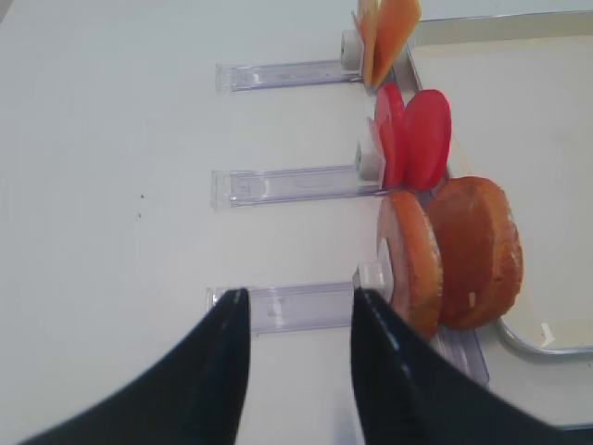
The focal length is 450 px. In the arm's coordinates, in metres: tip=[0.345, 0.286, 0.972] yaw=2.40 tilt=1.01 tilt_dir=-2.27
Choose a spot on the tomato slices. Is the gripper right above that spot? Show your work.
Tomato slices: at (415, 137)
Where the gripper would land: (320, 438)
Error right in the picture ≈ 0.082 m
Error up in the picture ≈ 0.197 m
Picture right, in the arm's axes = (cos(yaw), sin(yaw)) = (cos(2.40), sin(2.40)) = (-0.737, 0.675)
Picture up, in the arm's axes = (-sin(yaw), cos(yaw)) = (-0.675, -0.737)
Move = error right · picture right + error up · picture up = 0.082 · (-0.737, 0.675) + 0.197 · (-0.675, -0.737) = (-0.193, -0.090) m
Goal = tip + move = (0.345, 0.286) + (-0.193, -0.090) = (0.152, 0.196) m
Length of the move = √((-0.193)² + (-0.090)²) = 0.213 m
Lined up (within 0.02 m)? 0.213 ≥ 0.02, so no
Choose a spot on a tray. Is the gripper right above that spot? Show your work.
Tray: at (500, 101)
Where the gripper would land: (320, 438)
Error right in the picture ≈ 0.188 m
Error up in the picture ≈ 0.291 m
Picture right, in the arm's axes = (cos(yaw), sin(yaw)) = (cos(2.40), sin(2.40)) = (-0.737, 0.675)
Picture up, in the arm's axes = (-sin(yaw), cos(yaw)) = (-0.675, -0.737)
Move = error right · picture right + error up · picture up = 0.188 · (-0.737, 0.675) + 0.291 · (-0.675, -0.737) = (-0.335, -0.088) m
Goal = tip + move = (0.345, 0.286) + (-0.335, -0.088) = (0.010, 0.198) m
Length of the move = √((-0.335)² + (-0.088)²) = 0.346 m
Lined up (within 0.02 m)? 0.346 ≥ 0.02, so no
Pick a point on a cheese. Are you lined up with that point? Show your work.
Cheese: at (388, 32)
Where the gripper would land: (320, 438)
Error right in the picture ≈ 0.079 m
Error up in the picture ≈ 0.327 m
Picture right, in the arm's axes = (cos(yaw), sin(yaw)) = (cos(2.40), sin(2.40)) = (-0.737, 0.675)
Picture up, in the arm's axes = (-sin(yaw), cos(yaw)) = (-0.675, -0.737)
Move = error right · picture right + error up · picture up = 0.079 · (-0.737, 0.675) + 0.327 · (-0.675, -0.737) = (-0.279, -0.188) m
Goal = tip + move = (0.345, 0.286) + (-0.279, -0.188) = (0.066, 0.098) m
Length of the move = √((-0.279)² + (-0.188)²) = 0.336 m
Lined up (within 0.02 m)? 0.336 ≥ 0.02, so no
